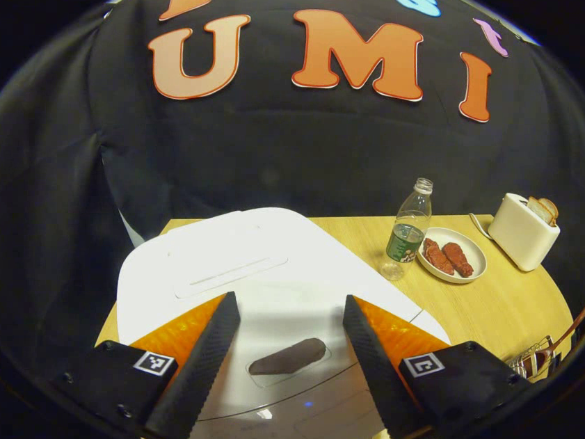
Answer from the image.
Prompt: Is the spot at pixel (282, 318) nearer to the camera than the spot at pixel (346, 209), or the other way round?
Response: The spot at pixel (282, 318).

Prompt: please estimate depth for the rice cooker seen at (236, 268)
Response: 7.5 inches.

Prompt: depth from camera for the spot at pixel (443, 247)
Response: 17.9 inches.

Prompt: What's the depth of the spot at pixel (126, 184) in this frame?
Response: 25.3 inches.

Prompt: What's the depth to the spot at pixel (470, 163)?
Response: 21.9 inches.

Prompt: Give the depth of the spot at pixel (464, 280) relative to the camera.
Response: 13.7 inches.

